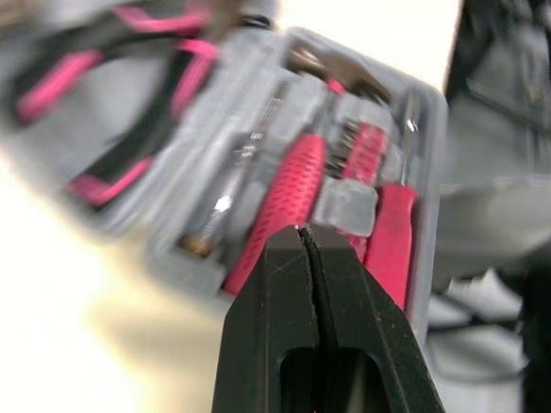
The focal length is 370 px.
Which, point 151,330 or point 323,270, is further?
point 151,330

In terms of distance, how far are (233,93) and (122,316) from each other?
0.131 meters

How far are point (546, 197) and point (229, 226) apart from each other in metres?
0.307

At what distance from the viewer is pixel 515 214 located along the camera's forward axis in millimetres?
344

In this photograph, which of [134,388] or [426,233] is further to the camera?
[426,233]

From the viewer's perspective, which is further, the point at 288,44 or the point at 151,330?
the point at 288,44

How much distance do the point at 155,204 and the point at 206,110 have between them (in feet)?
0.206

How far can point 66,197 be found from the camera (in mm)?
153

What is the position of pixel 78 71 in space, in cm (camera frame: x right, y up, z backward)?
(-9.8, 6.8, -18.2)

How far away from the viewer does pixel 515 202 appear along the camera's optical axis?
0.351m

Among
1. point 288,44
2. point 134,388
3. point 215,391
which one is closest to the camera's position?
point 215,391

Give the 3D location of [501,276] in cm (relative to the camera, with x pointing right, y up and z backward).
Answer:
(21.7, -6.8, -35.8)

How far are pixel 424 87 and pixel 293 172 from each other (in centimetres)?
15.3

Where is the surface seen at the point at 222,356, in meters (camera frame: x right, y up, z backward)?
(-0.009, -0.025, -0.060)

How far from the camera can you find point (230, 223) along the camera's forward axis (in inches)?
6.74

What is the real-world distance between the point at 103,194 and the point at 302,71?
5.88 inches

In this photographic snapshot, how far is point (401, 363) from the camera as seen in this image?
0.185 ft

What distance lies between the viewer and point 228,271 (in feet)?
0.511

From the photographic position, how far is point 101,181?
0.507 feet

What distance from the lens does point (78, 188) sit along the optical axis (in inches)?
5.94

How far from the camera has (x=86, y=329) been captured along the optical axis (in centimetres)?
13.7

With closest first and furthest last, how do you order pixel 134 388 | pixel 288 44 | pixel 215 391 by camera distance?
pixel 215 391
pixel 134 388
pixel 288 44

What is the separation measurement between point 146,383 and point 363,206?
5.04 inches
